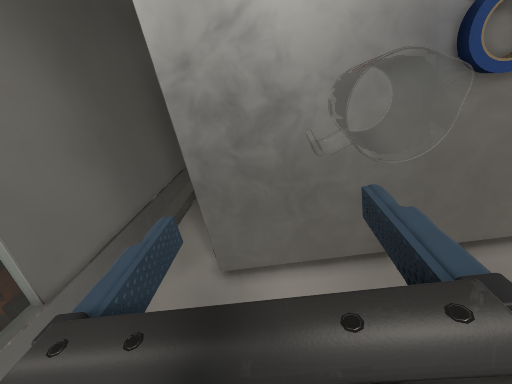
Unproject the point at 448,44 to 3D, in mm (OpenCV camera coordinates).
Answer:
(279, -214, 366)

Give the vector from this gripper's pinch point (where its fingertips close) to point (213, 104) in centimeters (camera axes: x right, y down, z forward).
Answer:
(-7.6, -16.0, 26.8)

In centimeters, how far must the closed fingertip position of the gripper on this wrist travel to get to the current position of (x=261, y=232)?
36.9

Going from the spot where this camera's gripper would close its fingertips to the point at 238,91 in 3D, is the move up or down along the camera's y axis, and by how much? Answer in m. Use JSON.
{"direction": "up", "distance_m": 0.177}

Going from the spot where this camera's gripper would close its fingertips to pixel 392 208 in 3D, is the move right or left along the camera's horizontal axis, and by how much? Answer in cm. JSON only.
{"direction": "right", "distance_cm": 5.5}

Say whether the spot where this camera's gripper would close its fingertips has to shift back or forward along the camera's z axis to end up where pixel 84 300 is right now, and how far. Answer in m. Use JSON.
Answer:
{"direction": "back", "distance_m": 0.055}

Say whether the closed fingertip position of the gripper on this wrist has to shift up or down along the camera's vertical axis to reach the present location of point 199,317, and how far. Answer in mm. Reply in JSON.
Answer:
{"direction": "down", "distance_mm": 17}

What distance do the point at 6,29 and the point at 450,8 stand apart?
684 mm

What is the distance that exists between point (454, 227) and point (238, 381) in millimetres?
581

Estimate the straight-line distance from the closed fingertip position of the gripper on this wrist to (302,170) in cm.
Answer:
31.8

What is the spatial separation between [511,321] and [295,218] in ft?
1.48

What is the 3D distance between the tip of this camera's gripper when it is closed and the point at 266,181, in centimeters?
31.9

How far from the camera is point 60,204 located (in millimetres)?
475

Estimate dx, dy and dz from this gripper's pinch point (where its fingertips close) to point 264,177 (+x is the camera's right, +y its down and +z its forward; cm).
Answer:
(1.0, -4.1, 31.4)

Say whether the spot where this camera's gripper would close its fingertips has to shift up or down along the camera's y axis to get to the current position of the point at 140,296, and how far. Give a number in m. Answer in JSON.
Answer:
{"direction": "down", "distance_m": 0.032}

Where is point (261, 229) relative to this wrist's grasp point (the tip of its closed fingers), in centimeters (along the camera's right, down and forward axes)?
(0.5, 6.1, 35.9)

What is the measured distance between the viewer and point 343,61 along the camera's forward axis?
1.256 feet

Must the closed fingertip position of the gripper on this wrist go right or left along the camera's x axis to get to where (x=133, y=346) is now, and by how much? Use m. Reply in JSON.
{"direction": "left", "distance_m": 0.034}

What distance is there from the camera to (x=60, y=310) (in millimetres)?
441

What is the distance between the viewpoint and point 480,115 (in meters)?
0.40
